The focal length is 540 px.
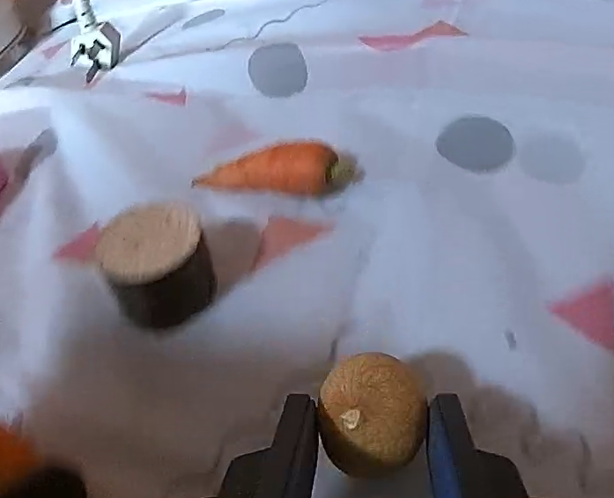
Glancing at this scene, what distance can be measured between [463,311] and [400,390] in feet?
0.164

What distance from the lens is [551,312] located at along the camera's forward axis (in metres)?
0.148

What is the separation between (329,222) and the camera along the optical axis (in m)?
0.191

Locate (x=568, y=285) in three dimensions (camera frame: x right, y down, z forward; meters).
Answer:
(0.080, 0.011, 0.153)

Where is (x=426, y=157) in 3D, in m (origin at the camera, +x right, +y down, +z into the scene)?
(0.046, -0.036, 0.205)

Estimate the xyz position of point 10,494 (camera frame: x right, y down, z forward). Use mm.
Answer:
(-74, 58, 108)

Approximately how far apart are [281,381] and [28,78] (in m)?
0.332

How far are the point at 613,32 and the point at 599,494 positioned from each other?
23.5 centimetres

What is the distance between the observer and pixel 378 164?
0.678ft

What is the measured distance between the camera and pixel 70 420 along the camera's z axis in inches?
5.94

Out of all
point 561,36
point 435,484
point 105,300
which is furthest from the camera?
point 561,36

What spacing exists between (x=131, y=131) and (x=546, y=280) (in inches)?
7.54

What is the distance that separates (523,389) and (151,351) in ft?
0.367

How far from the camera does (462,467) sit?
0.291ft

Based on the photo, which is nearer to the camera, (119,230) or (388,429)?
(388,429)

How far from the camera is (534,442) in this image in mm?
122

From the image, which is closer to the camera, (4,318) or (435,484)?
(435,484)

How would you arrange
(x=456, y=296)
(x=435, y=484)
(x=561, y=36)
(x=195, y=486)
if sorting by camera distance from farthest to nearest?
(x=561, y=36), (x=456, y=296), (x=195, y=486), (x=435, y=484)

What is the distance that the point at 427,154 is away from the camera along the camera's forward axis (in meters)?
0.206

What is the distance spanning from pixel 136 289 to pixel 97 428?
0.143ft

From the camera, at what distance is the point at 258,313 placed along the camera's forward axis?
0.169m

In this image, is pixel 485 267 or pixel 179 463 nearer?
pixel 179 463

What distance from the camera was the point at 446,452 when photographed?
0.095m
